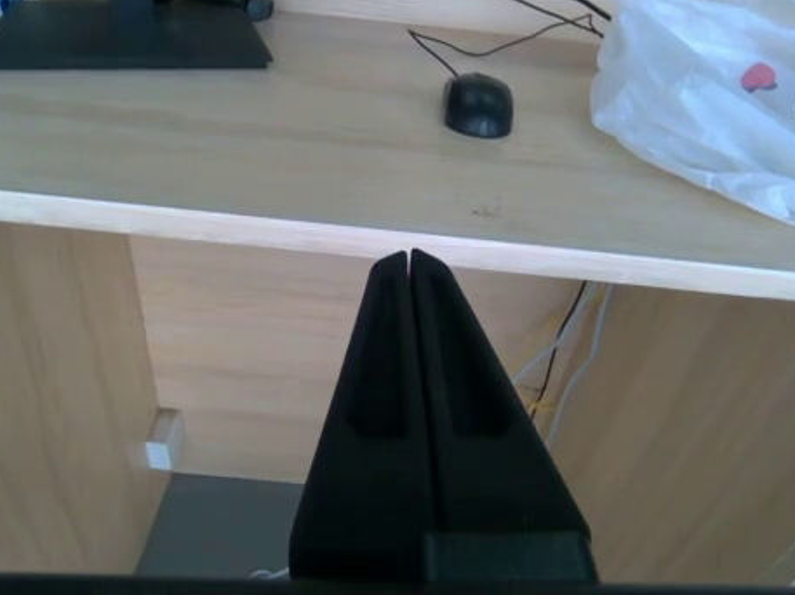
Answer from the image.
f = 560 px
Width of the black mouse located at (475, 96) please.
2.0 in

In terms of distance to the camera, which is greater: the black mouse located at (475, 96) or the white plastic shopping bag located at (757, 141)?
the black mouse

